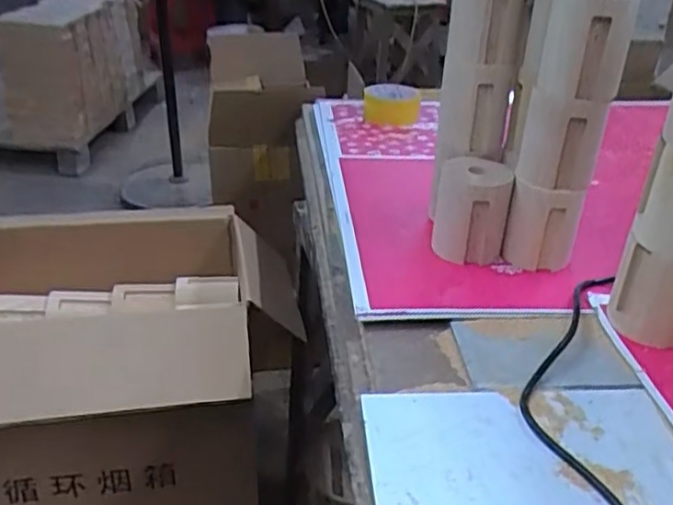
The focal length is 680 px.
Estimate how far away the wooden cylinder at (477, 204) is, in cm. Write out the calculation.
Edge pixels: (477, 157), (462, 264)
Real span ≈ 12.4 cm
Span in pixels = √((477 − 462)² + (264 − 157)²) = 108 px
Depth = focal length × real span / span in pixels = 680 × 12.4 / 108 = 78.1 cm
